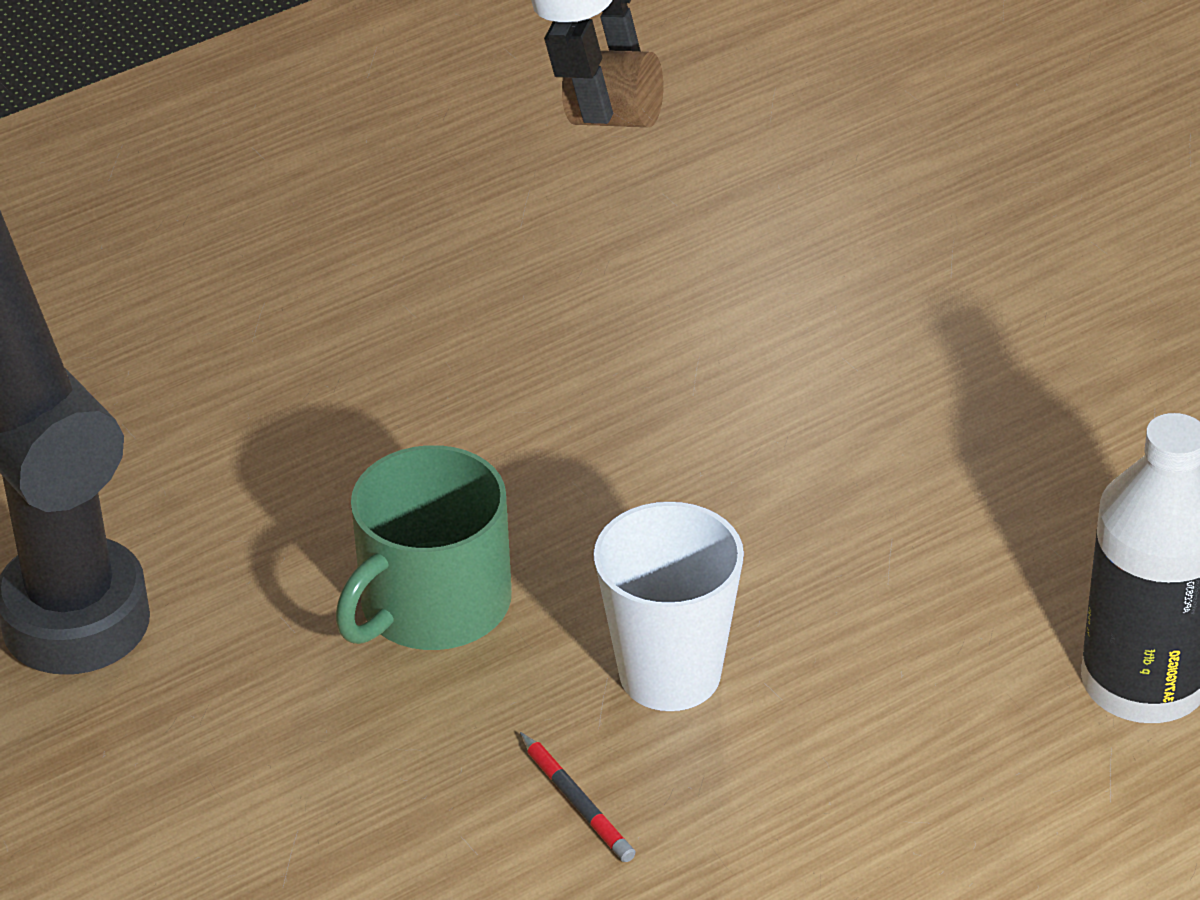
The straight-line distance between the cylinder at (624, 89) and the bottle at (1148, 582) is 1.3 ft.
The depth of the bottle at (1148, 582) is 5.5 ft.
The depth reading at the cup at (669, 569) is 5.8 ft.
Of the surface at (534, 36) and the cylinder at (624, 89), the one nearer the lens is the cylinder at (624, 89).
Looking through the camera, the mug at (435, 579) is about 5.8 ft away.
